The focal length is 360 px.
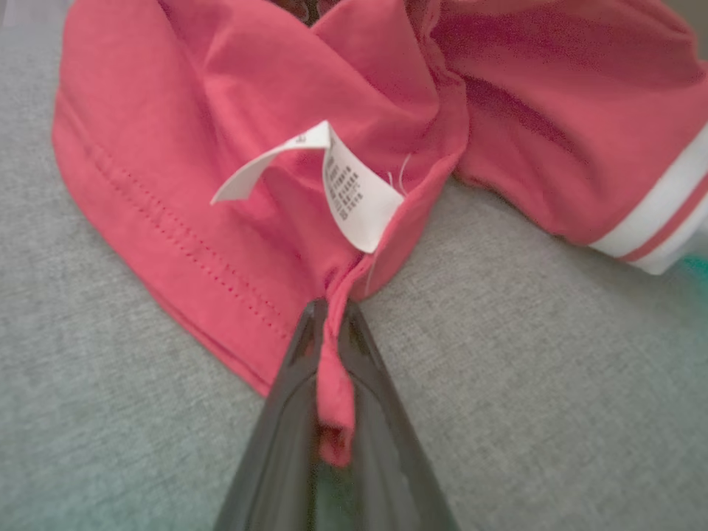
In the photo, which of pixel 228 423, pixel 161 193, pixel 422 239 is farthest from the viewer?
pixel 422 239

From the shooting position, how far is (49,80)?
0.493 feet

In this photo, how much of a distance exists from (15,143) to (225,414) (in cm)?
12.8

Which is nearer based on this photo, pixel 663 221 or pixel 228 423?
pixel 228 423

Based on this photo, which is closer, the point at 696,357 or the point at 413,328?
the point at 413,328

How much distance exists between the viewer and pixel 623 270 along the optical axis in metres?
0.135

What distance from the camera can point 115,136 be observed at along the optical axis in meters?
0.104

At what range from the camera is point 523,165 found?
5.03 inches

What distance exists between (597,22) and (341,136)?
0.251 ft

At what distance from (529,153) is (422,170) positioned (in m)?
0.035

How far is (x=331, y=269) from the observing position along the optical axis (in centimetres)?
10.4

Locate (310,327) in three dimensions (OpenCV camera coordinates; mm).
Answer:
(-11, 15, 88)

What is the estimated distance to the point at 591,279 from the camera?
0.128 meters

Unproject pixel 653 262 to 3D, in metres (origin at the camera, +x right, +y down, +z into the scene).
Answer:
(0.091, -0.001, 0.112)

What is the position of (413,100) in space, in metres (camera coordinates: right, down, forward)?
(0.019, -0.054, 0.122)

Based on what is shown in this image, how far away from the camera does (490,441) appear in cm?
8.9

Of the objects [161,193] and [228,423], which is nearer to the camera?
[228,423]

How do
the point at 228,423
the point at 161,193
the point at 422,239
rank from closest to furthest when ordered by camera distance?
the point at 228,423, the point at 161,193, the point at 422,239

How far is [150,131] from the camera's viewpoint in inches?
4.23

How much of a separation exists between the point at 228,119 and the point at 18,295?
0.081 meters

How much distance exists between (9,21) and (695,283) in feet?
1.232

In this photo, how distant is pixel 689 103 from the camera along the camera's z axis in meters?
0.104
